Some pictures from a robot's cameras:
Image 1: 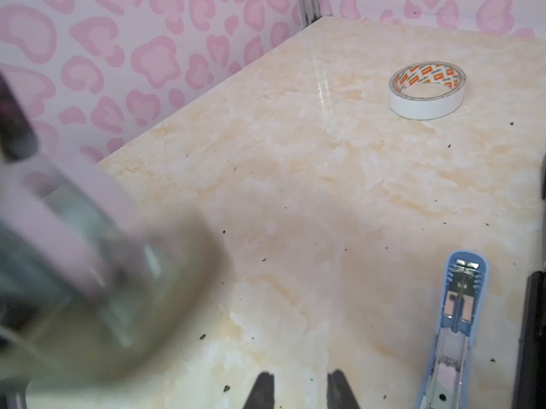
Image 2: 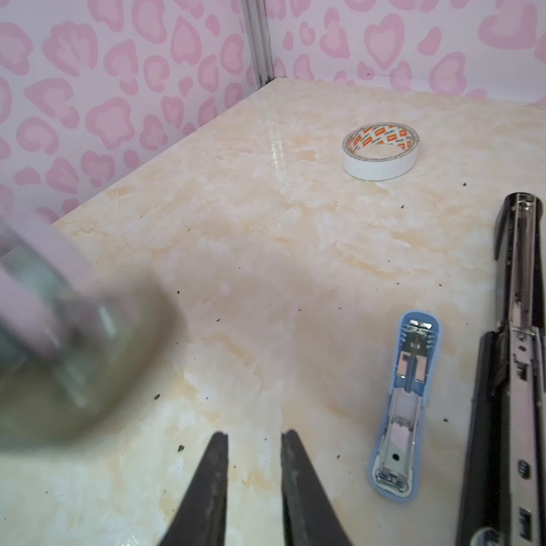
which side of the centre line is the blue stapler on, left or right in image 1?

right

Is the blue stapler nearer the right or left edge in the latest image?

right

